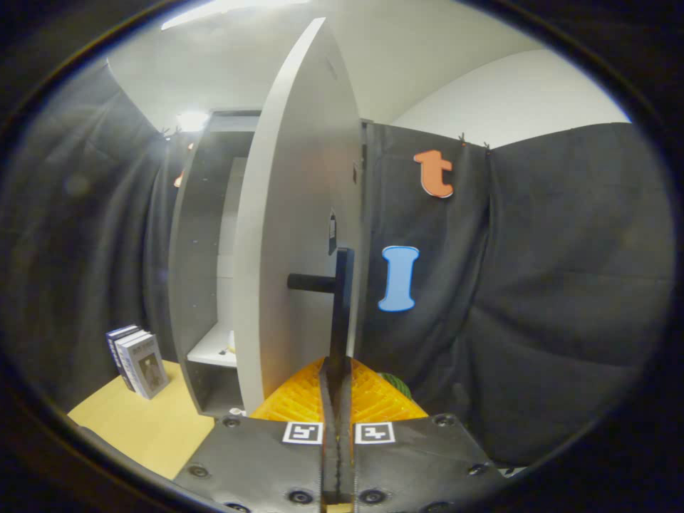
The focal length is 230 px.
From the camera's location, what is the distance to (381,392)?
0.094 metres

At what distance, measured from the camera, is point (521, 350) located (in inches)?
25.56

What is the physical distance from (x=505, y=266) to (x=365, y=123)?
0.825 meters

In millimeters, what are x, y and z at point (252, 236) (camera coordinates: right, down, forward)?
(-44, -11, 109)

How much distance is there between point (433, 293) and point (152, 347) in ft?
3.574

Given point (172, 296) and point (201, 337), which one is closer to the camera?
point (172, 296)

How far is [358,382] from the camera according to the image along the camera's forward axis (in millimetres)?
105

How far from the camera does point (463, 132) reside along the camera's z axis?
43.93 inches

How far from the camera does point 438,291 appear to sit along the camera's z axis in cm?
90.9

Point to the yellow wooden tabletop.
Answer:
(143, 427)

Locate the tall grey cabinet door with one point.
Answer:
[293, 235]

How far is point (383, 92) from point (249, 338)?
7.378 ft

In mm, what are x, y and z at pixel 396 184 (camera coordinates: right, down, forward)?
(223, -339, 904)

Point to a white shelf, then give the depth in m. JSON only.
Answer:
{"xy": [214, 348], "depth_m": 0.432}

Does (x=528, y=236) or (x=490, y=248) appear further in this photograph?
(x=490, y=248)

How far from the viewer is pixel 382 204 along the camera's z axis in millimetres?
902

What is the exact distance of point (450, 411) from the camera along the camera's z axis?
85.1 cm

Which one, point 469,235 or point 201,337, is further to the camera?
point 469,235

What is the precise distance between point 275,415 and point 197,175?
0.500 m

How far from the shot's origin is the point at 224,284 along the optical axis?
0.647m
